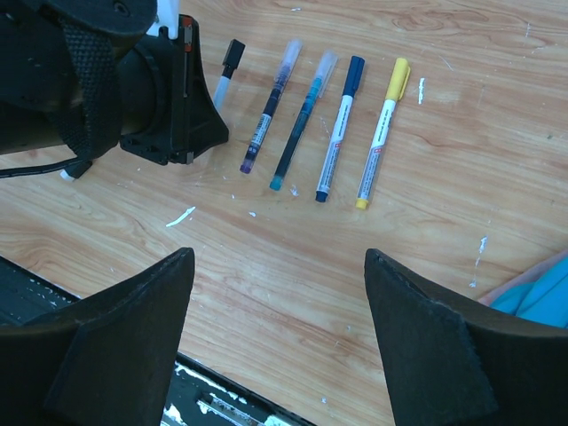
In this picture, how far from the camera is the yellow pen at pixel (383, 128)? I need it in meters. 0.296 meters
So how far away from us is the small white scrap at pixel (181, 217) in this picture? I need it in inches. 13.0 inches
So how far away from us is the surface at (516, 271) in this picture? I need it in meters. 0.259 meters
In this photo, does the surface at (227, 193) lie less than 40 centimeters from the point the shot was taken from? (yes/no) yes
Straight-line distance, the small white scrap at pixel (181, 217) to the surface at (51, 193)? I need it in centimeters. 16.0 centimeters
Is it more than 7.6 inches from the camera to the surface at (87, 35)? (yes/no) no
